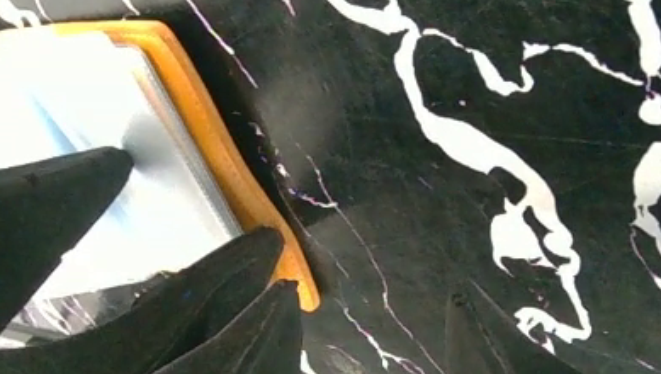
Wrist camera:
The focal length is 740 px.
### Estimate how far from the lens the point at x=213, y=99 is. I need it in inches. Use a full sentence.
The estimated depth of the point at x=213, y=99 from the camera is 8.0 inches.

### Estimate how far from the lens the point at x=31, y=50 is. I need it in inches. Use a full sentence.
The estimated depth of the point at x=31, y=50 from the camera is 9.2 inches.

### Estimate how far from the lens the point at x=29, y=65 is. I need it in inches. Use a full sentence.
The estimated depth of the point at x=29, y=65 from the camera is 9.4 inches.

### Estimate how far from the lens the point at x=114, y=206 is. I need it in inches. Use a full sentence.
The estimated depth of the point at x=114, y=206 from the camera is 10.4 inches.

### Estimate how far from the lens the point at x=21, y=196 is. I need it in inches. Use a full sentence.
The estimated depth of the point at x=21, y=196 from the camera is 8.4 inches.

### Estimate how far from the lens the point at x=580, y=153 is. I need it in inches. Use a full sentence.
The estimated depth of the point at x=580, y=153 from the camera is 5.6 inches.

